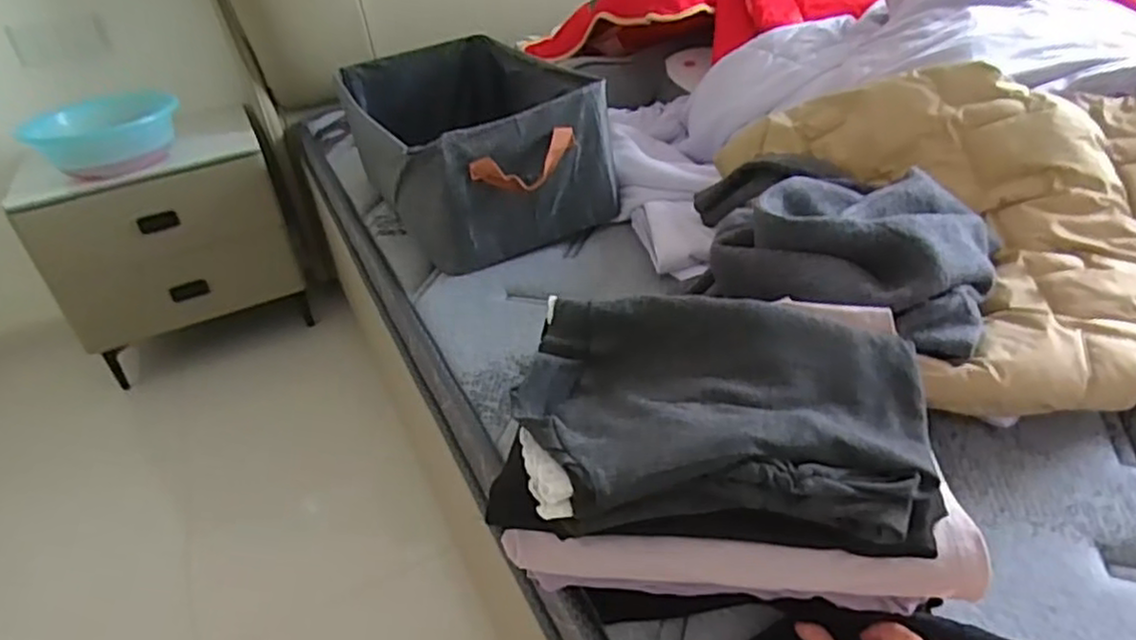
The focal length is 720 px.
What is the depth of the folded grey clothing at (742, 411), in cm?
47.9
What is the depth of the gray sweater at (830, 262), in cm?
66.3
